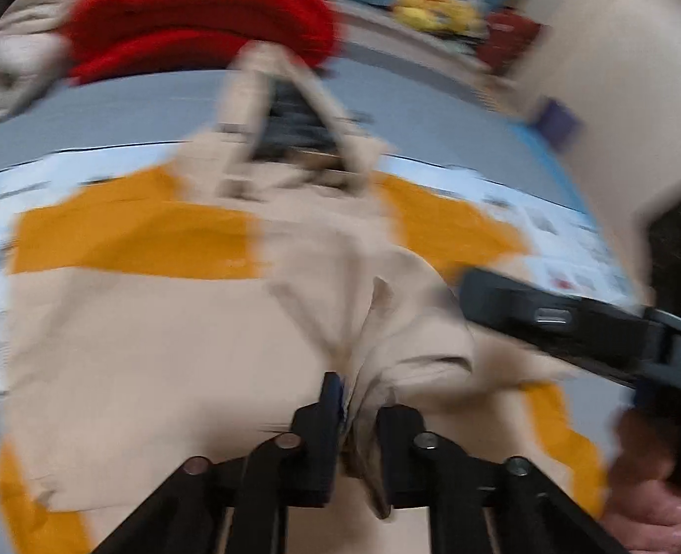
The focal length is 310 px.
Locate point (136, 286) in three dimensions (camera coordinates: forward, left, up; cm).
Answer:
(20.7, 16.4, -0.4)

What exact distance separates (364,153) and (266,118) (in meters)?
0.147

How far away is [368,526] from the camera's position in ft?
0.562

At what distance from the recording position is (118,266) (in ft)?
0.688

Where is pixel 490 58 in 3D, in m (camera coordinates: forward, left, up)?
(0.970, -0.623, 0.973)

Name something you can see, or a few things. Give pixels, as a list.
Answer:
- grey printed bedspread [112,110]

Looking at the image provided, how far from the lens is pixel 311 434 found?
85 mm

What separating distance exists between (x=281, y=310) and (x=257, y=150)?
0.626 feet

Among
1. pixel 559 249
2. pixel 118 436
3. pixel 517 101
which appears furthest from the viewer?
pixel 517 101

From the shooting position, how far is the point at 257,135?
1.062ft

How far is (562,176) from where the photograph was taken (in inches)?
30.98

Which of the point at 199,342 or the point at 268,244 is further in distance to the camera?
the point at 268,244

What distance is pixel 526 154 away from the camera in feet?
2.727

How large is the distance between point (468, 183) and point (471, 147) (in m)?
0.199

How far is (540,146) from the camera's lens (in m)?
0.854

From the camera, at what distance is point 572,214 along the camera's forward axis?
707mm

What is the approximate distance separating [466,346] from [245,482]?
8.6 cm

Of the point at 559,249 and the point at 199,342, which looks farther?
the point at 559,249
